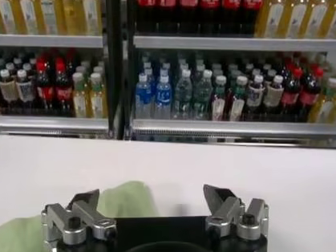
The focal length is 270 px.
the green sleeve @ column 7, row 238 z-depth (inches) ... 7.5
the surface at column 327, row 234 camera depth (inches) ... 8.7
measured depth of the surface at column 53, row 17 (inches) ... 35.3
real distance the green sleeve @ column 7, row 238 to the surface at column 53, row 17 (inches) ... 34.8
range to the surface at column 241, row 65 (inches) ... 45.8
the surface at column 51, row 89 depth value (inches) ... 39.9
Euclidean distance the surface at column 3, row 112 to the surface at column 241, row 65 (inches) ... 40.2
